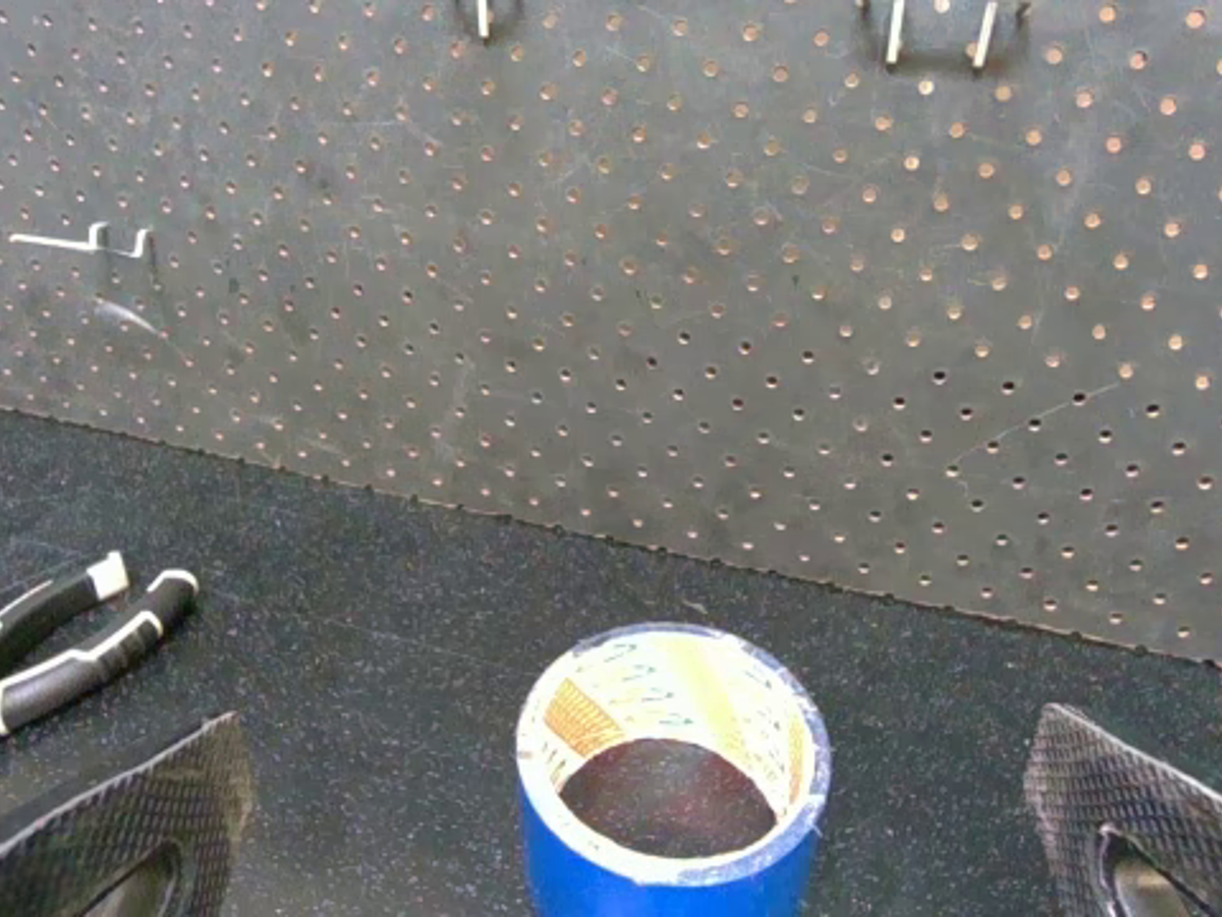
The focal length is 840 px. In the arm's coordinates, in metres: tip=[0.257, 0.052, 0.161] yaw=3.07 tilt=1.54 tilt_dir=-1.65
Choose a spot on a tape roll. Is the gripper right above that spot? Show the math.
Tape roll: pixel (668, 780)
Going straight down, the gripper lands: below the image
Offset right in the image ≈ 0.015 m
Offset up in the image ≈ 0.120 m
Image right, in the arm's axes = (cos(yaw), sin(yaw)) = (cos(3.07), sin(3.07)) = (-0.997, 0.072)
Image up, in the arm's axes = (-sin(yaw), cos(yaw)) = (-0.072, -0.997)
Move = offset right × image right + offset up × image up = 0.015 × (-0.997, 0.072) + 0.120 × (-0.072, -0.997) = (-0.024, -0.119) m
Goal = tip + move = (0.257, 0.052) + (-0.024, -0.119) = (0.233, -0.067) m
Length of the move = √((-0.024)² + (-0.119)²) = 0.121 m
Lined up (within 0.02 m)? 0.121 ≥ 0.02, so no
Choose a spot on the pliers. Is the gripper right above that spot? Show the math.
Pliers: pixel (36, 691)
Going straight down, the gripper lands: below the image
Offset right in the image ≈ -0.205 m
Offset up in the image ≈ 0.135 m
Image right, in the arm's axes = (cos(yaw), sin(yaw)) = (cos(3.07), sin(3.07)) = (-0.997, 0.072)
Image up, in the arm's axes = (-sin(yaw), cos(yaw)) = (-0.072, -0.997)
Move = offset right × image right + offset up × image up = -0.205 × (-0.997, 0.072) + 0.135 × (-0.072, -0.997) = (0.195, -0.149) m
Goal = tip + move = (0.257, 0.052) + (0.195, -0.149) = (0.452, -0.097) m
Length of the move = √(0.195² + (-0.149)²) = 0.245 m
Lined up (within 0.02 m)? 0.245 ≥ 0.02, so no
